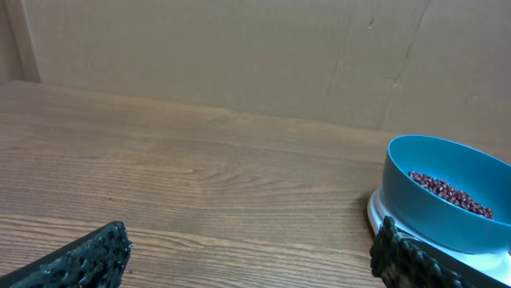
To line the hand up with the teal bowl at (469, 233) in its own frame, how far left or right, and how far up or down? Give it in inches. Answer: The gripper should go 8 inches right and 4 inches down.
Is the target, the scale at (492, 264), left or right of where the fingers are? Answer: Going by the photo, right.
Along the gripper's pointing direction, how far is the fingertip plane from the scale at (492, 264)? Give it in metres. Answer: Around 0.12 metres to go.
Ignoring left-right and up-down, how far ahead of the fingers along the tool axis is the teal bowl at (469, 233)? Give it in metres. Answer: About 0.11 metres along the axis.
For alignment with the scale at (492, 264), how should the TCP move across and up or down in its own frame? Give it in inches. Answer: The in-plane displacement from the gripper axis to the scale at (492, 264) amounts to 10 inches right and 6 inches down.
